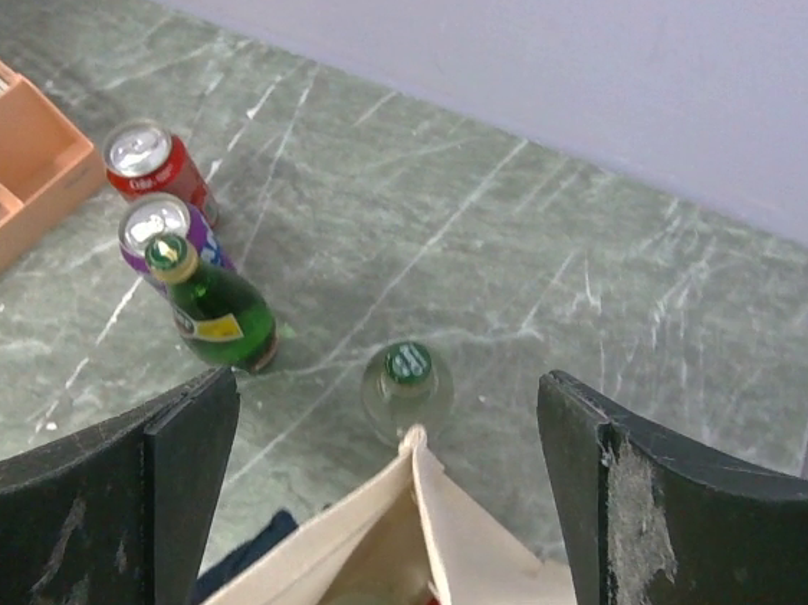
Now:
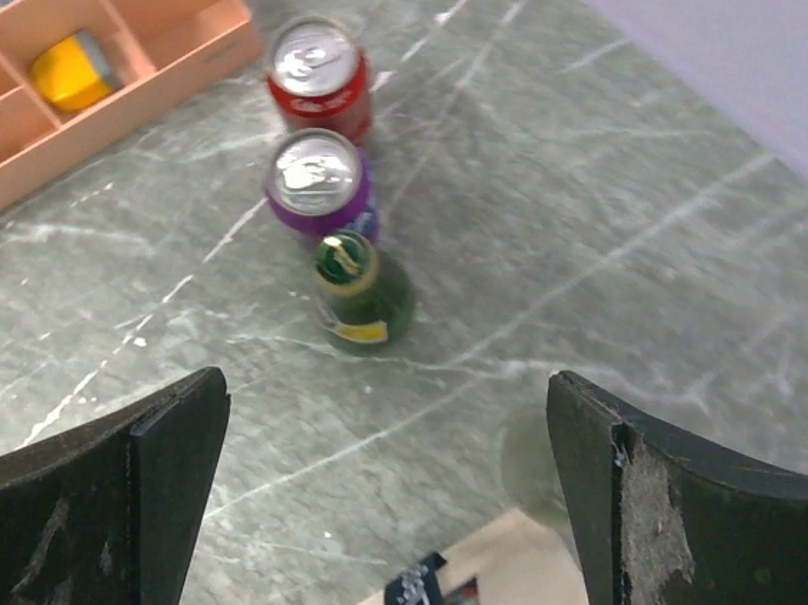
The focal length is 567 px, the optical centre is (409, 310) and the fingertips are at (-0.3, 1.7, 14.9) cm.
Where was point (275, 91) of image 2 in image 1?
[114, 180]
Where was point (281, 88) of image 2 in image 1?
[118, 176]
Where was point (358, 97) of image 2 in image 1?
[182, 168]
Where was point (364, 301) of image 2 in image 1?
[201, 292]
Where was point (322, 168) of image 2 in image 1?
[160, 220]
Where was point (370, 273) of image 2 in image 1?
[190, 260]
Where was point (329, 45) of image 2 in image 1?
[149, 136]
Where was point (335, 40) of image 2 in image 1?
[152, 132]
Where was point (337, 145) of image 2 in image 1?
[169, 203]
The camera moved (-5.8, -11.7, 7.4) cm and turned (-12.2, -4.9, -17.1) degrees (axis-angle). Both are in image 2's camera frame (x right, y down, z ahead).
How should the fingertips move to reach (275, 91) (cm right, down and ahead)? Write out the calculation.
In image 1: (114, 180)
Lens distortion: small
Corrected for the turn = (114, 180) rotated by (12.2, 4.9, 17.1) degrees = (221, -27)
Disparity in y = -27 - 91 = -118 px
Pixels from centre = -27 - 310 = -337 px
Depth = (focal length * move down - pixels from centre * move ahead) / disparity = (567 * (-11.7) - (-337) * 7.4) / (-118) = (-6633.9 - (-2493.8)) / (-118) = -4140.1 / (-118) = 35.1 cm
Right of the camera = (x - centre x) * depth / focal length = (275 - 409) * 35.1 / 567 = -8.3 cm
Down from the camera = (y - centre y) * depth / focal length = (91 - 310) * 35.1 / 567 = -13.6 cm
Offset = (right, down, depth) - fingertips = (-8.3, -13.6, 35.1) - (-0.3, 1.7, 14.9) = (-8.0, -15.3, 20.2) cm
Would closing now pinch that exact spot? no
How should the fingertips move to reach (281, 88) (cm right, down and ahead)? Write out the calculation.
In image 1: (118, 176)
Lens distortion: small
Corrected for the turn = (118, 176) rotated by (12.2, 4.9, 17.1) degrees = (225, -31)
Disparity in y = -31 - 88 = -119 px
Pixels from centre = -31 - 310 = -341 px
Depth = (focal length * move down - pixels from centre * move ahead) / disparity = (567 * (-11.7) - (-341) * 7.4) / (-119) = (-6633.9 - (-2523.4)) / (-119) = -4110.5 / (-119) = 34.5 cm
Right of the camera = (x - centre x) * depth / focal length = (281 - 409) * 34.5 / 567 = -7.8 cm
Down from the camera = (y - centre y) * depth / focal length = (88 - 310) * 34.5 / 567 = -13.5 cm
Offset = (right, down, depth) - fingertips = (-7.8, -13.5, 34.5) - (-0.3, 1.7, 14.9) = (-7.5, -15.2, 19.6) cm
Would closing now pinch that exact spot? no
